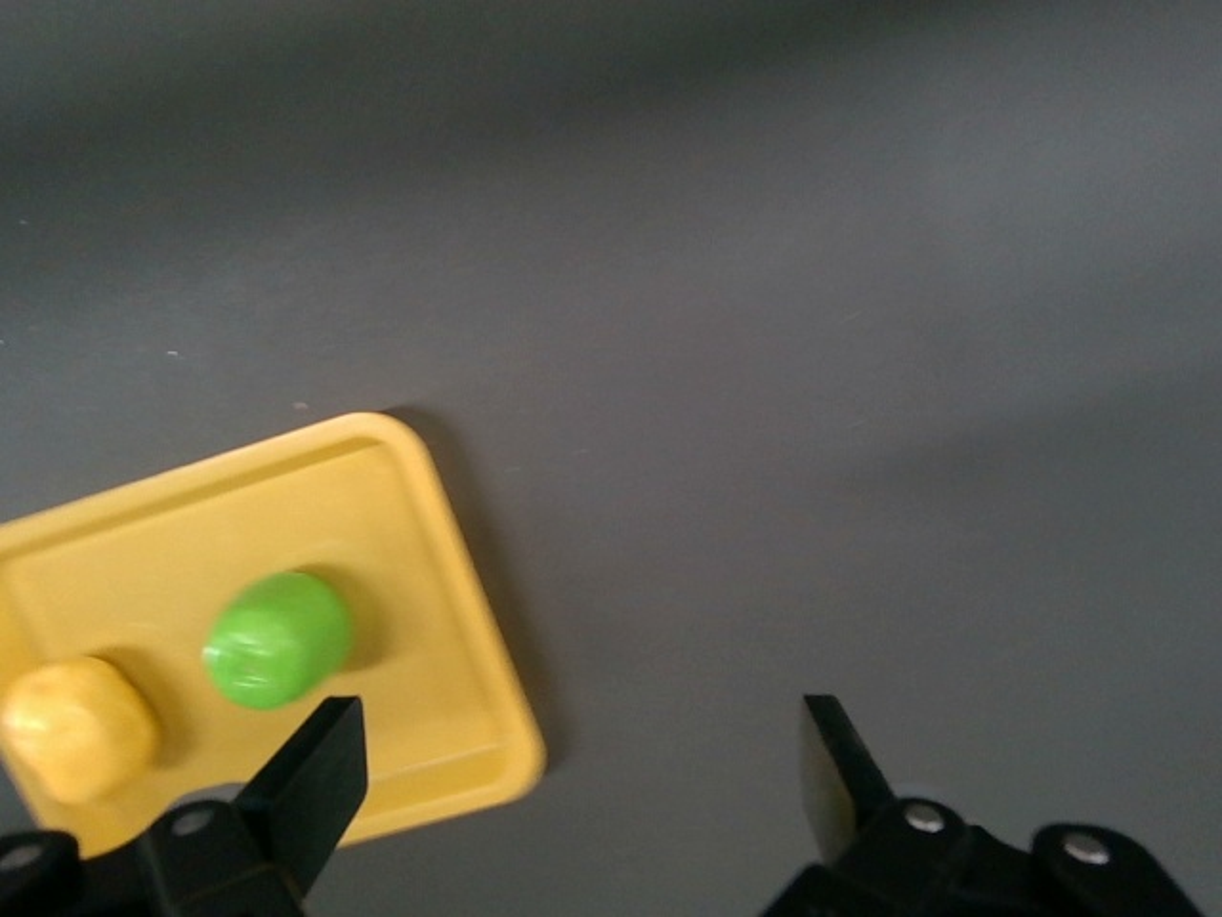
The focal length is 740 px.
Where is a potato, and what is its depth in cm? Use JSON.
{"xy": [73, 726], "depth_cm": 42.6}
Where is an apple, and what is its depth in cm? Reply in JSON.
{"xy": [279, 637], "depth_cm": 40.1}
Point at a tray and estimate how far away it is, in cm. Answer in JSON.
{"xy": [487, 650], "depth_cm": 44.4}
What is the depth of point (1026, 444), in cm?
44.2
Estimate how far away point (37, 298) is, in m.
0.430
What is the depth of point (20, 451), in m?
0.450
